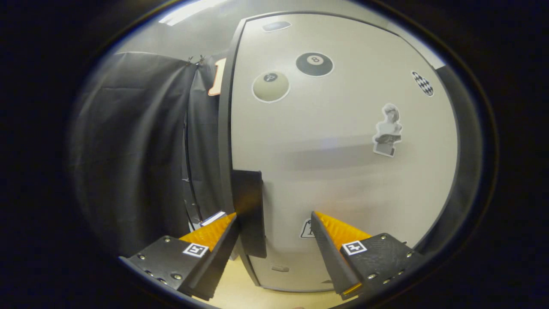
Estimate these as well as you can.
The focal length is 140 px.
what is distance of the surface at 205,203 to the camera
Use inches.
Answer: 27 inches
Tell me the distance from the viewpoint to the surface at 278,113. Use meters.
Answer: 0.12 meters
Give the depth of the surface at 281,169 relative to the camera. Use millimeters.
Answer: 127 millimeters
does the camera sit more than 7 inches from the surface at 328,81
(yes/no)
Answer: No
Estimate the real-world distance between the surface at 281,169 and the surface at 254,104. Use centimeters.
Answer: 8 centimeters
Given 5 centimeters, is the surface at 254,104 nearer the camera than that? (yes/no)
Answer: No
